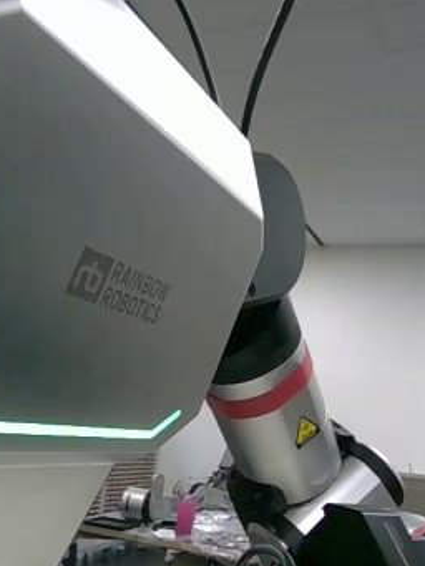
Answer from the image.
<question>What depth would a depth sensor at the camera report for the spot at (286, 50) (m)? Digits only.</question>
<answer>3.19</answer>
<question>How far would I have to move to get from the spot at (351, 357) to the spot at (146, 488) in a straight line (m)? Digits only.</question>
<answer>2.66</answer>
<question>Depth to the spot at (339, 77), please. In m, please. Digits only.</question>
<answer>3.31</answer>
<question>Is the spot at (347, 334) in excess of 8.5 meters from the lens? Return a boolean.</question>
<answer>false</answer>
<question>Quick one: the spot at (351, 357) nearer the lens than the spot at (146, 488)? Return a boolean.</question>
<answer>false</answer>
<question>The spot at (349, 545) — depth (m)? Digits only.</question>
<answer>0.25</answer>
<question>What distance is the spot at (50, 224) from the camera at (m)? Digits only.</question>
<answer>0.19</answer>
